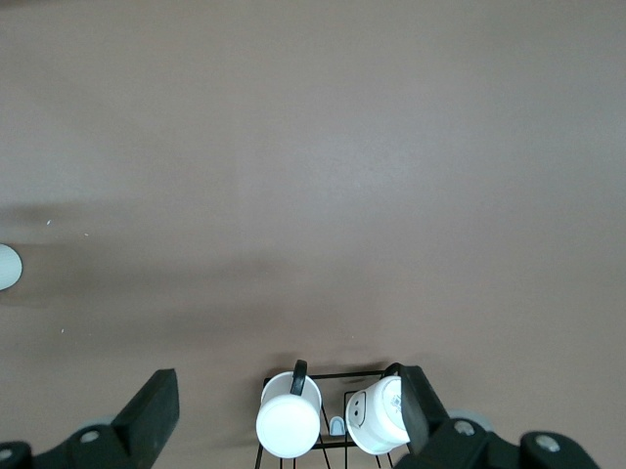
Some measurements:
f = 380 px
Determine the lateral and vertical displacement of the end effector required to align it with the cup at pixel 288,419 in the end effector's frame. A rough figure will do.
Left by 2 cm / down by 22 cm

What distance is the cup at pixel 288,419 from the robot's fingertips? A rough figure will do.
Roughly 38 cm

